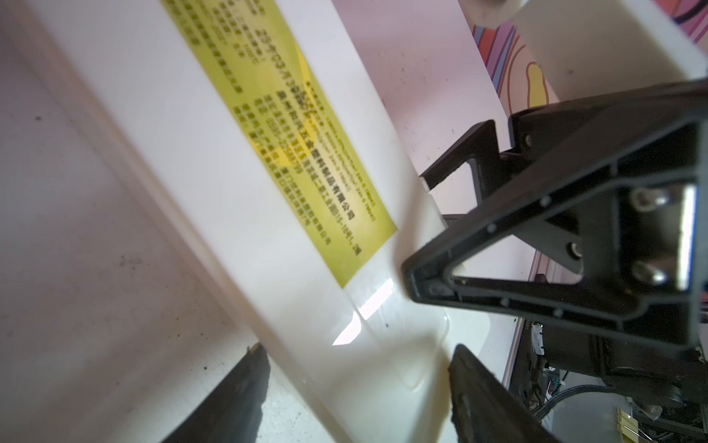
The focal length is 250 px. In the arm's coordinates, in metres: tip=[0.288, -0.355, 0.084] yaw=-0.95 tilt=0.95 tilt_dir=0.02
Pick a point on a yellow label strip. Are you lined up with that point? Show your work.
Yellow label strip: at (291, 126)
Going straight down, the gripper lands at: (355, 357)
Error right in the image: about -0.039 m
Error up in the image: about 0.069 m
Image right, in the arm's axes = (cos(yaw), sin(yaw)) = (cos(-0.95), sin(-0.95)) = (0.582, -0.813)
Image up, in the arm's axes = (-sin(yaw), cos(yaw)) = (0.813, 0.582)
Move = error right * image right + error up * image up = -0.039 * (0.582, -0.813) + 0.069 * (0.813, 0.582) = (0.033, 0.072) m
Target = tip + move = (0.288, -0.355) + (0.033, 0.072) = (0.321, -0.283) m
Distance to move = sqrt(0.033^2 + 0.072^2) = 0.079 m
Lined up (within 0.02 m)? 0.079 >= 0.02, so no
